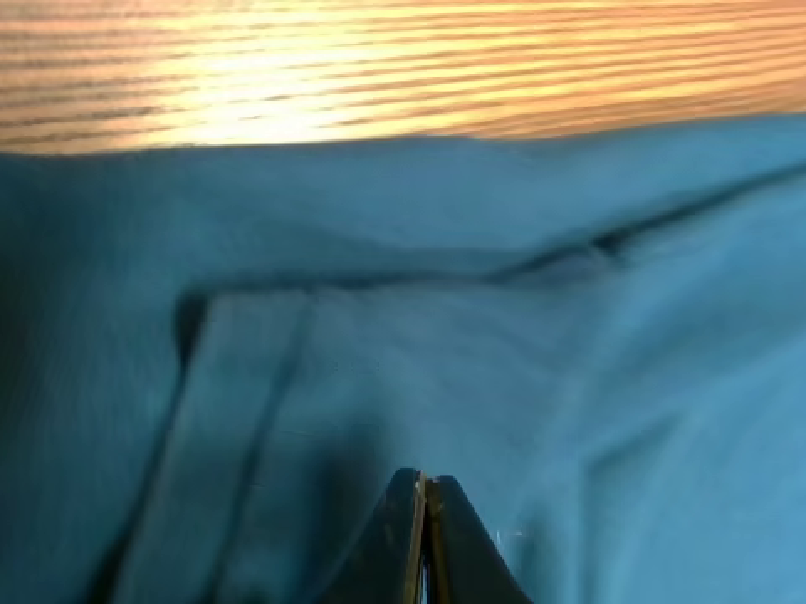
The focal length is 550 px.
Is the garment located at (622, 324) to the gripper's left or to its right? right
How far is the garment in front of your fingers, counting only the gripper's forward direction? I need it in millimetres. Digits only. 97
